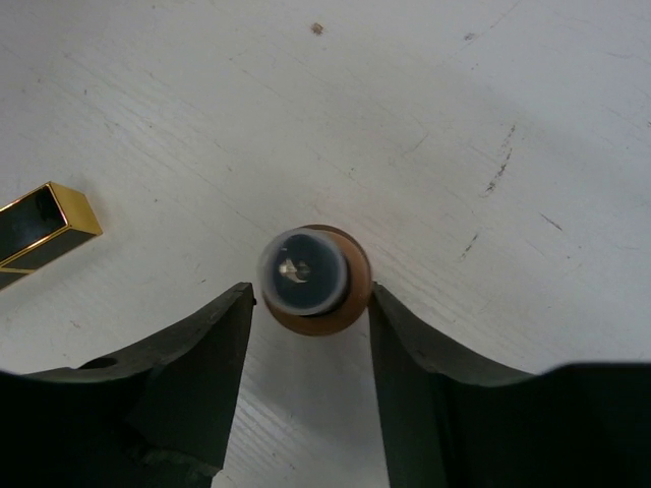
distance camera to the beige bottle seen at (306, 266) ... 0.09 m
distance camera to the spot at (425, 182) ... 0.18 m
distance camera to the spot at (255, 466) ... 0.17 m
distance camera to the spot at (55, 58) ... 0.20 m
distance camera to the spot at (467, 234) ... 0.18 m
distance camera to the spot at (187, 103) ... 0.19 m
